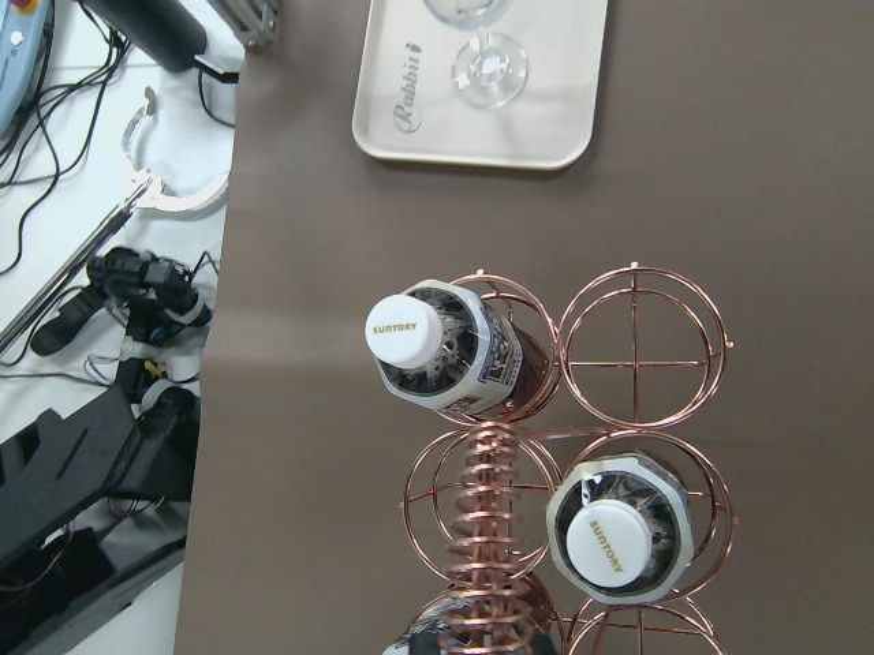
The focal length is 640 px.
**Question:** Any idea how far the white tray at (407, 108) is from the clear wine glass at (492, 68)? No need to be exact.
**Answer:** ~9 centimetres

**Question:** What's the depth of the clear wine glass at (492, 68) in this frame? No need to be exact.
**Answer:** Its depth is about 58 centimetres.

